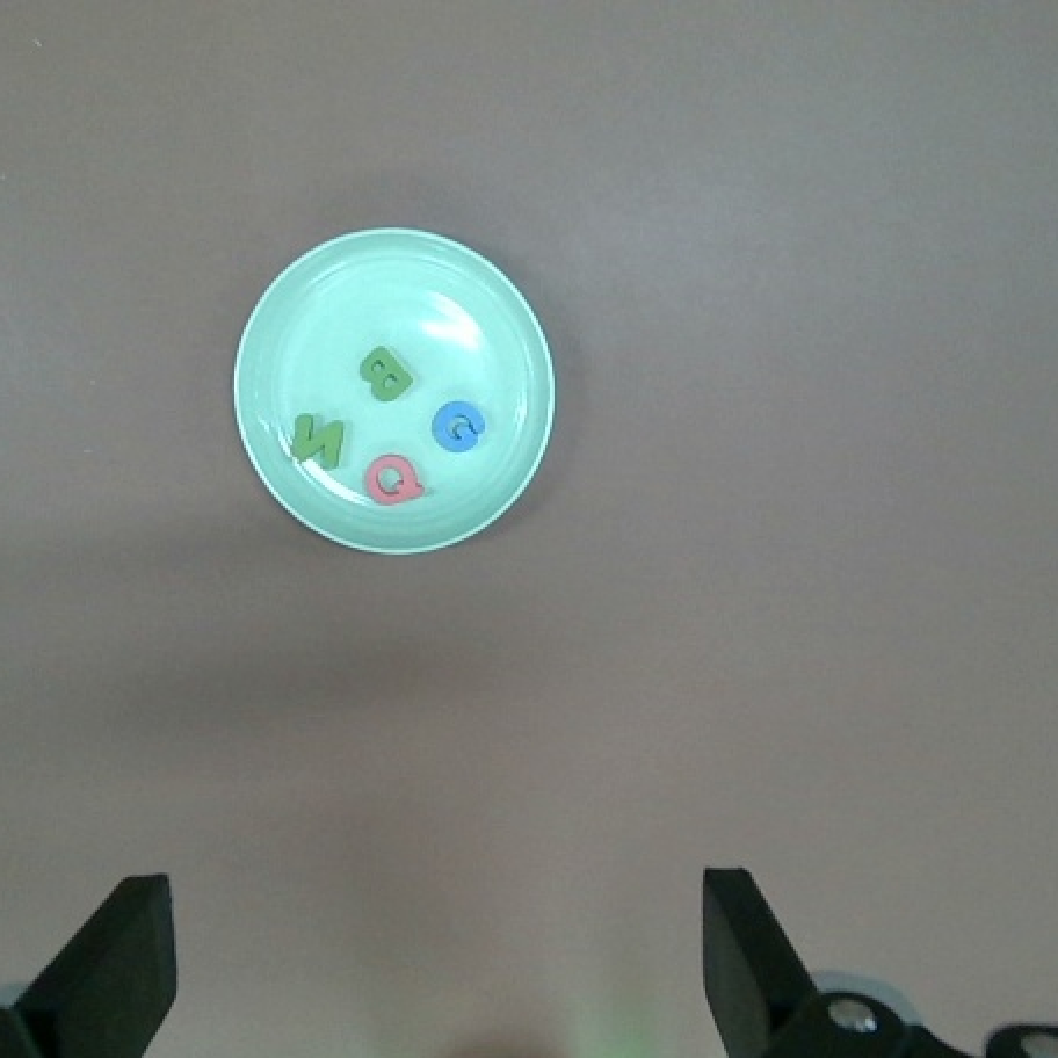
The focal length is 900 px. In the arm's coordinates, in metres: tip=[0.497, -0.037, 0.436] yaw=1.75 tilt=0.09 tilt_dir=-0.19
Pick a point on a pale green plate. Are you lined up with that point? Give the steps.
Pale green plate: at (395, 370)
Going straight down, the gripper lands at: (495, 523)
Offset right in the image ≈ -0.064 m
Offset up in the image ≈ 0.096 m
Image right, in the arm's axes = (cos(yaw), sin(yaw)) = (cos(1.75), sin(1.75)) = (-0.178, 0.984)
Image up, in the arm's axes = (-sin(yaw), cos(yaw)) = (-0.984, -0.178)
Move = offset right × image right + offset up × image up = -0.064 × (-0.178, 0.984) + 0.096 × (-0.984, -0.178) = (-0.083, -0.080) m
Target = tip + move = (0.497, -0.037) + (-0.083, -0.080) = (0.414, -0.117) m
Length of the move = √((-0.083)² + (-0.080)²) = 0.115 m
Lined up (within 0.02 m)? 0.115 ≥ 0.02, so no
